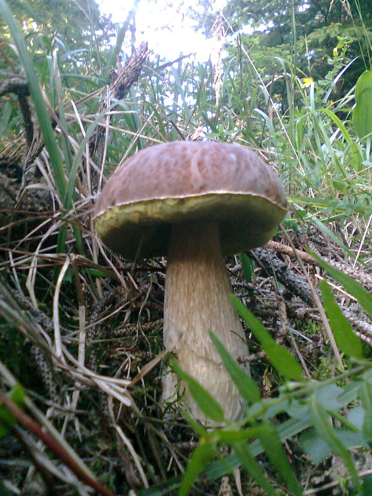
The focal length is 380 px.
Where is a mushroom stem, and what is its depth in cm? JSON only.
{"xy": [200, 316], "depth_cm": 24.1}
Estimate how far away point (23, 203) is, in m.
0.267
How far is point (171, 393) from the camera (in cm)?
22.4
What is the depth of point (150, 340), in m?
0.253
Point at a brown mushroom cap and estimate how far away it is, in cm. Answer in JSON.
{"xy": [189, 197], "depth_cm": 19.2}
